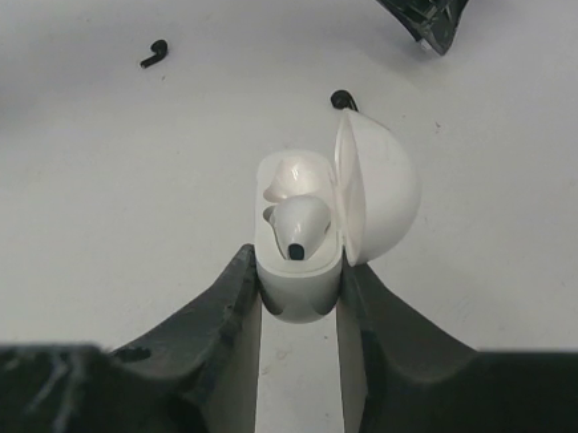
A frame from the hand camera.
What's the distance between pixel [564, 233] and the white charging case @ [300, 274]? 0.30 m
Tell me the distance from the camera to the white charging case @ [300, 274]. 0.11 m
Relative to the camera, is pixel [437, 264] nearer than pixel [20, 118]? Answer yes or no. yes
